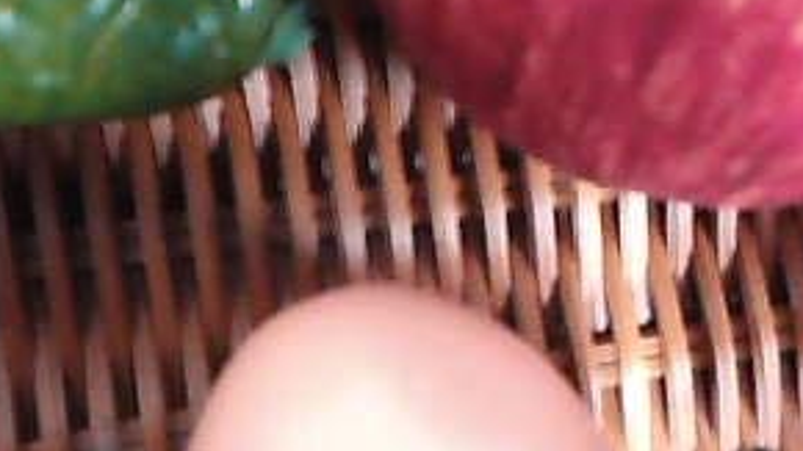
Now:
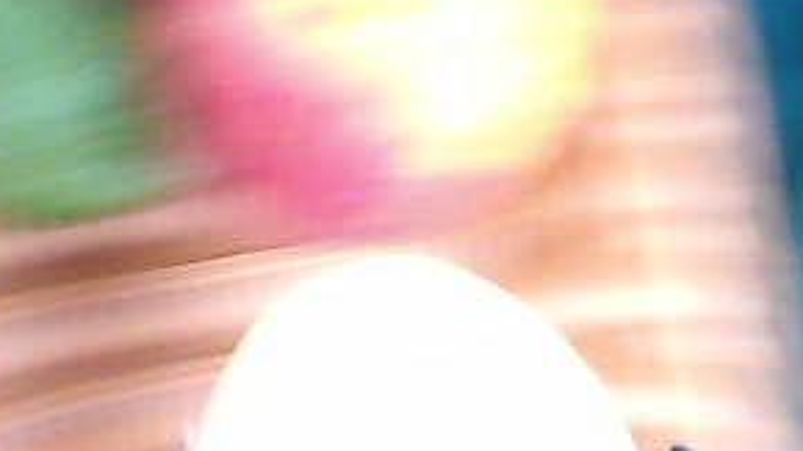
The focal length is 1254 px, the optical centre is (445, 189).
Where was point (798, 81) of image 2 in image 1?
out of view
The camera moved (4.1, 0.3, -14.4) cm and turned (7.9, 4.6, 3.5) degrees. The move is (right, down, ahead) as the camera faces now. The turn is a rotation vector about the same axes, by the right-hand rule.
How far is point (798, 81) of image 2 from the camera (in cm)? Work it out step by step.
Same point in image 1: out of view, so can't triangulate
Estimated depth ≈ 32.1 cm
